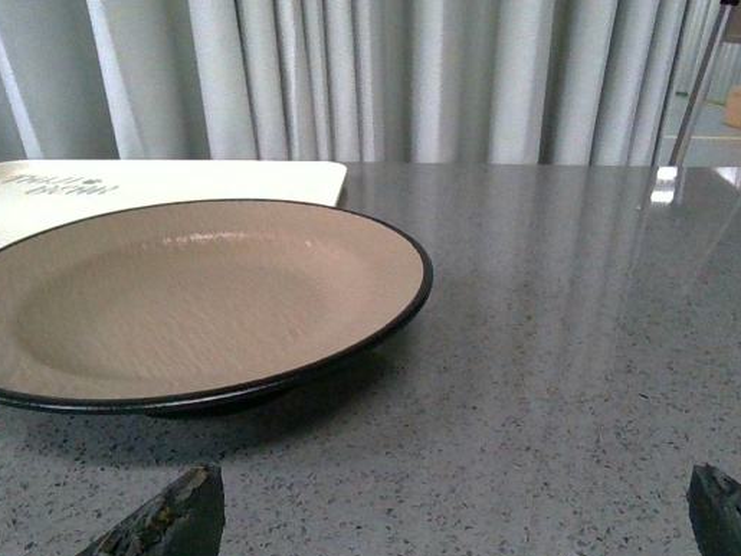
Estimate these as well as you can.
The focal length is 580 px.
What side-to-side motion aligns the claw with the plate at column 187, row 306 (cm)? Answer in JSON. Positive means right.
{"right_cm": -12.1}
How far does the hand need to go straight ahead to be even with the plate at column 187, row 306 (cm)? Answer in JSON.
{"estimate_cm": 20.1}
